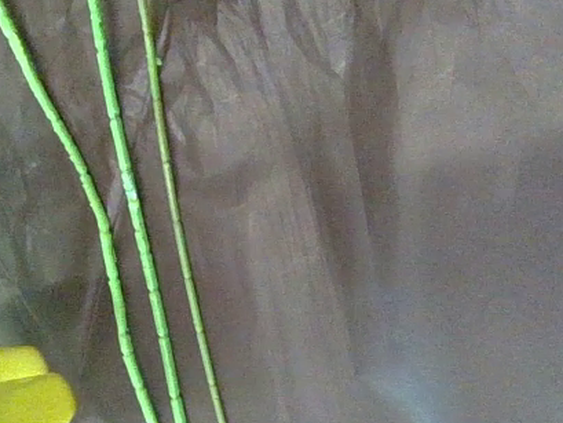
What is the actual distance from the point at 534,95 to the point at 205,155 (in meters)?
0.120

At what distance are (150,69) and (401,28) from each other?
0.098 m

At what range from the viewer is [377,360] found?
208 millimetres

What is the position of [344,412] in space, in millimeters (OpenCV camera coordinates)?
(26, 83, 217)

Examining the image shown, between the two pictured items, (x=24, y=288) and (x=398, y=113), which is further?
(x=24, y=288)

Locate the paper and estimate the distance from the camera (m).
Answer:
(437,201), 0.190 m

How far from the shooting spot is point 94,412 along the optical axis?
0.269 metres

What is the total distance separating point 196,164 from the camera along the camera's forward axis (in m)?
0.221

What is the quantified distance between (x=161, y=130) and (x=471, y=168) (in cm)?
12.1

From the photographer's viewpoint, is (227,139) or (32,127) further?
(32,127)

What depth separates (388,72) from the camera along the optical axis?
0.188 metres

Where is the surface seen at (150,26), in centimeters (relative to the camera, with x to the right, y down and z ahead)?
(-5.2, -7.3, 21.7)

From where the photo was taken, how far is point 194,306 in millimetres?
233

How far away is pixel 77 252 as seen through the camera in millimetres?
253

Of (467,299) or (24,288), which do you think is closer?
(467,299)

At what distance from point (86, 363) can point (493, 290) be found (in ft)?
0.643

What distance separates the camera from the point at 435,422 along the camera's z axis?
0.670 feet

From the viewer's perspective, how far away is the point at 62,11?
0.230 meters
